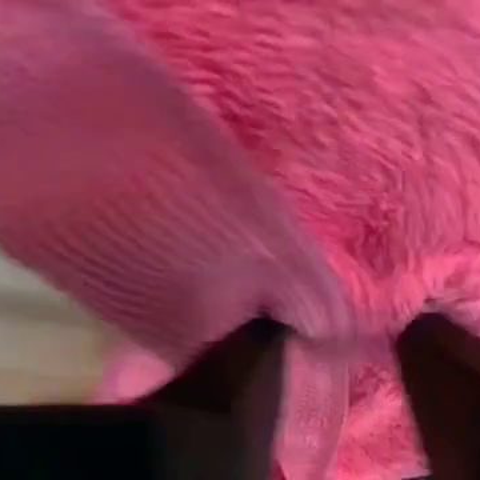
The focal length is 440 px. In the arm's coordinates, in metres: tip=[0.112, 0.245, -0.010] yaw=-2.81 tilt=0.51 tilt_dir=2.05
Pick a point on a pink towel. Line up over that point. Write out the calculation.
Pink towel: pixel (327, 380)
Going straight down, the gripper lands at: (341, 315)
Offset right in the image: about -0.005 m
Offset up in the image: about -0.017 m
Image right, in the arm's axes = (cos(yaw), sin(yaw)) = (cos(-2.81), sin(-2.81)) = (-0.946, -0.326)
Image up, in the arm's axes = (-sin(yaw), cos(yaw)) = (0.326, -0.946)
Move = offset right * image right + offset up * image up = -0.005 * (-0.946, -0.326) + (-0.017) * (0.326, -0.946) = (-0.001, 0.018) m
New position = tip + move = (0.112, 0.245) + (-0.001, 0.018) = (0.111, 0.263) m
Length of the move = sqrt((-0.001)^2 + 0.018^2) = 0.018 m
Lined up before the move (within 0.02 m)? 0.018 < 0.02, so yes
